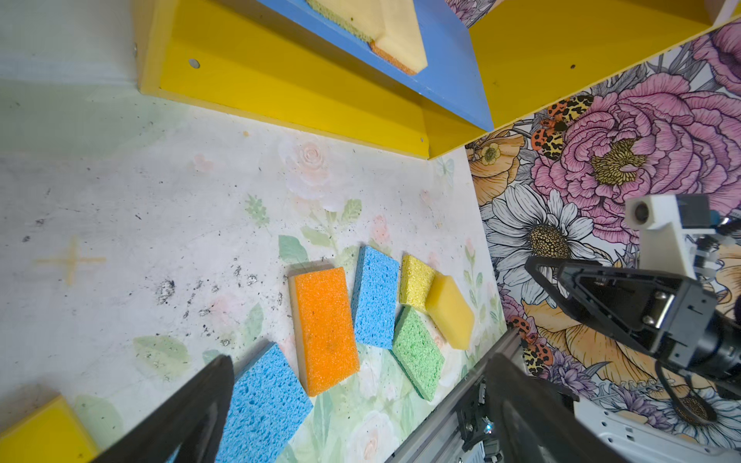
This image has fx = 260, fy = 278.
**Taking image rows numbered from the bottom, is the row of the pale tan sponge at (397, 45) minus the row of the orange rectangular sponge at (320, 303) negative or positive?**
positive

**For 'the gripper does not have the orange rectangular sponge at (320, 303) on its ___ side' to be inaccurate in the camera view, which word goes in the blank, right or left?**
left

